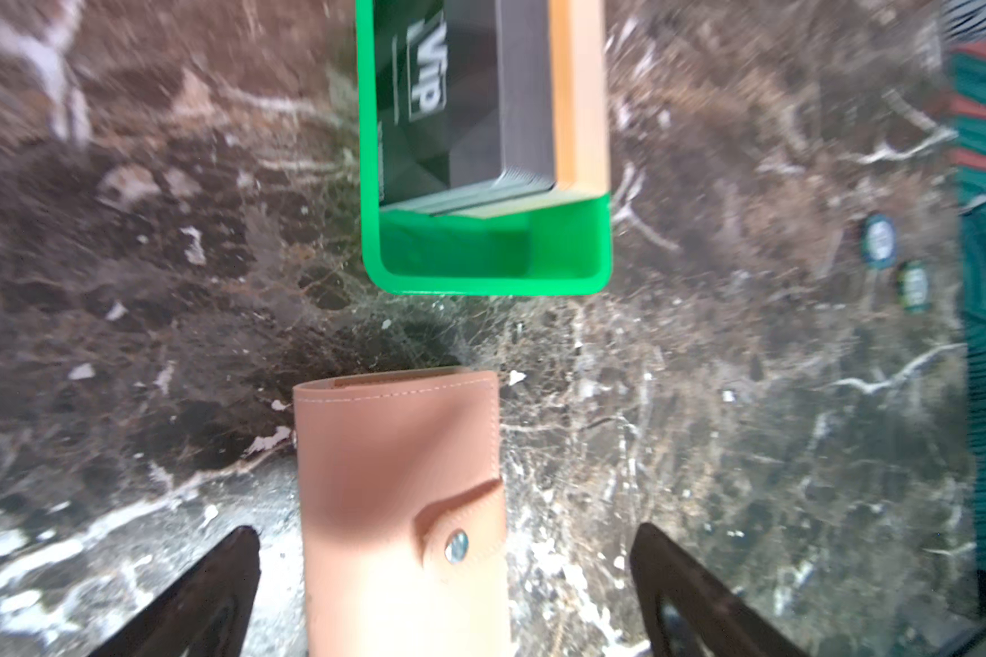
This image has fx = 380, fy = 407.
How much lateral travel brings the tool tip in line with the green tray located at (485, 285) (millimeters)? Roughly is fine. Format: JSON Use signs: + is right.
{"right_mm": 17}
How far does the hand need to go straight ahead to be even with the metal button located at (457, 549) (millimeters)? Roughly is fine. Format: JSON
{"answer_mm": 22}
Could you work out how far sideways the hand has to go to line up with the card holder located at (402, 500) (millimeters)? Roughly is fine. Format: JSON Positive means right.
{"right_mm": -12}
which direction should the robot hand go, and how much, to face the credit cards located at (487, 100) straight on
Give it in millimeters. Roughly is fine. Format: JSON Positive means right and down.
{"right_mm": 17, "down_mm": -94}
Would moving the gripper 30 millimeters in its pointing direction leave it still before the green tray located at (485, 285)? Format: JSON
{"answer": true}
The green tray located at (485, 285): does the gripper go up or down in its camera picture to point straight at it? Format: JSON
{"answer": "up"}
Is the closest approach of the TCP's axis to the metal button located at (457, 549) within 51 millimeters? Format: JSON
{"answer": true}
